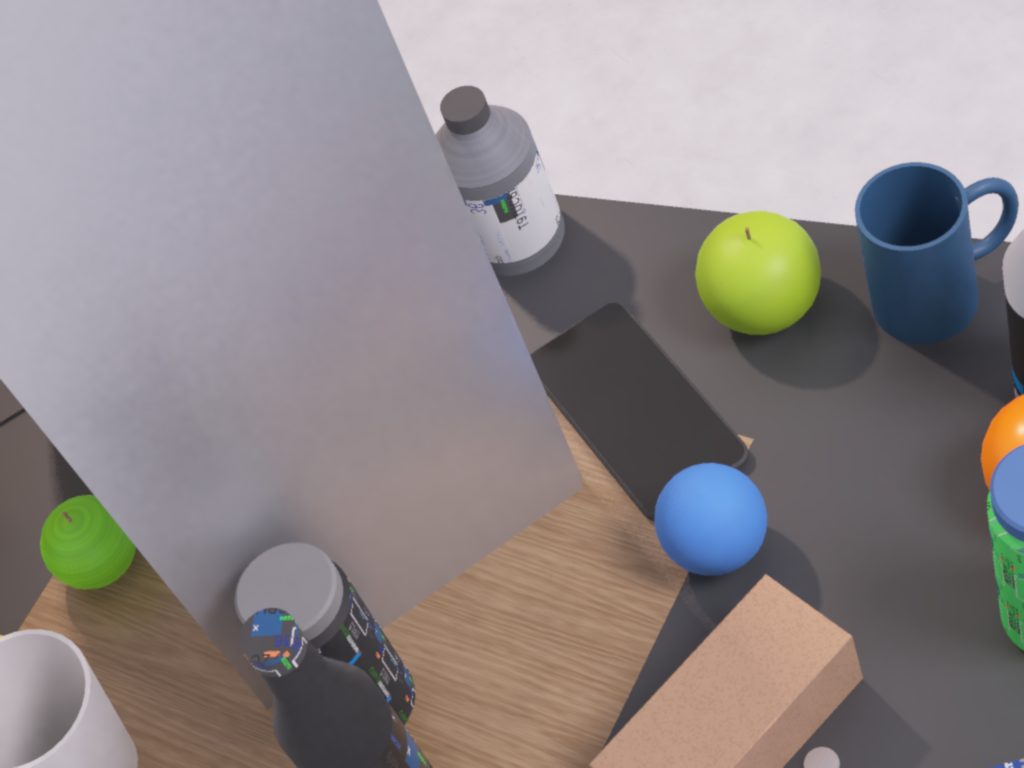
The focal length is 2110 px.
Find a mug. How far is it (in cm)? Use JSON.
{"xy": [935, 271], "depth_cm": 126.1}
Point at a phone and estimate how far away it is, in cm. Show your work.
Pixel: (633, 404)
Opposite edges: (590, 448), (683, 373)
Size in pixels = sqrt((683 - 590)**2 + (448 - 373)**2) = 119 px
Actual size ~ 7.8 cm
Depth = focal length * actual size / size in pixels = 2110 * 7.8 / 119 = 138.3 cm
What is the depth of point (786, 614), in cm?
118.1
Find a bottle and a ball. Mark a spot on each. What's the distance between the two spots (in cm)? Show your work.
Bottle: at (324, 702), depth ~ 108.4 cm
Ball: at (710, 519), depth ~ 121.8 cm
Gap in the image plane ~ 22.8 cm
Depth gap = 121.8 - 108.4 = 13.4 cm
Straight-line distance = sqrt(gap in the image plane**2 + depth gap**2) = sqrt(22.8**2 + 13.4**2) = 26.4 cm
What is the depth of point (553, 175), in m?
2.31
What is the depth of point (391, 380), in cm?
115.3
